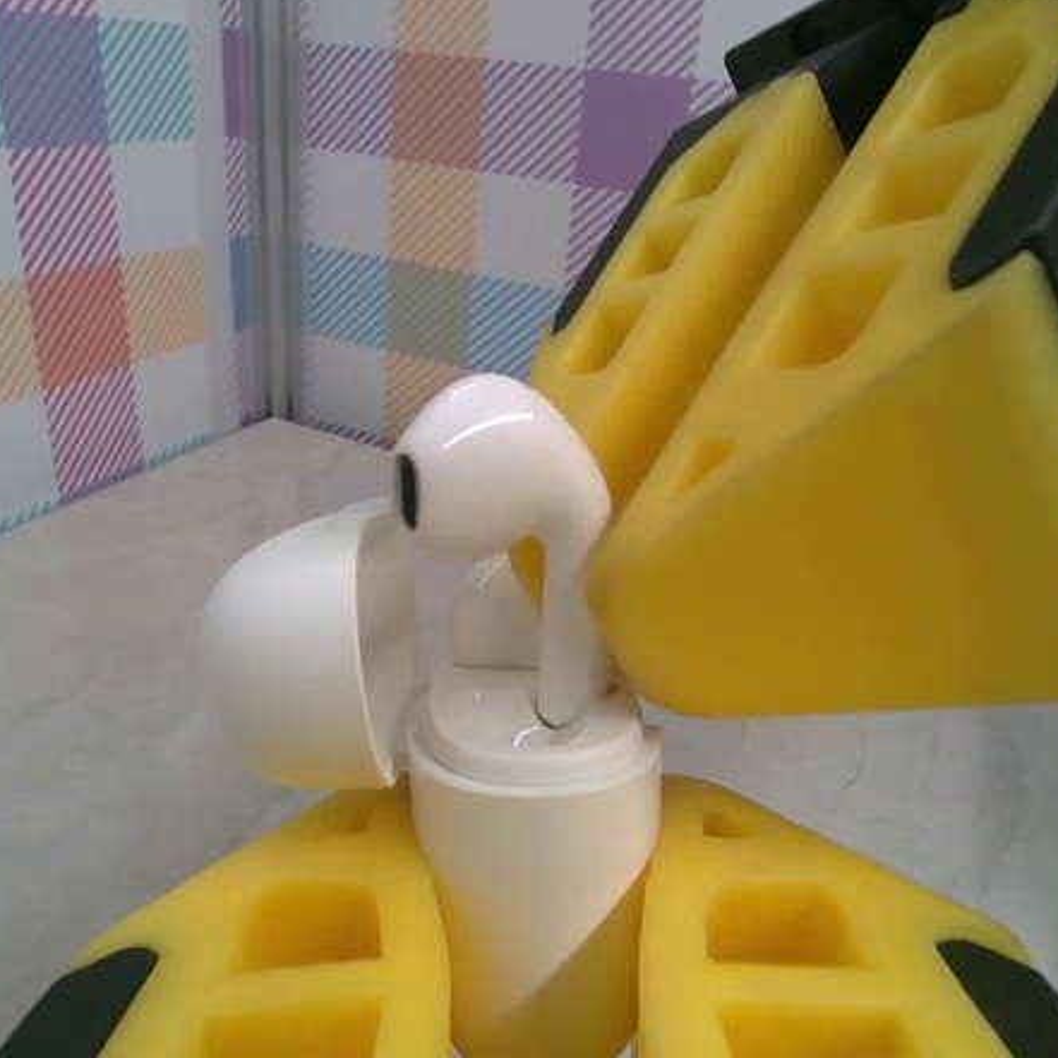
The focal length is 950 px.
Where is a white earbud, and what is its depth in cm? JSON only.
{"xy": [493, 469], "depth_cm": 6.7}
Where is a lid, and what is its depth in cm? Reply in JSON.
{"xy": [313, 615], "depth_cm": 6.7}
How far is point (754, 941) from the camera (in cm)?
6.9
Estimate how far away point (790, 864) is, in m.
0.069
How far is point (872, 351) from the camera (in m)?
0.062
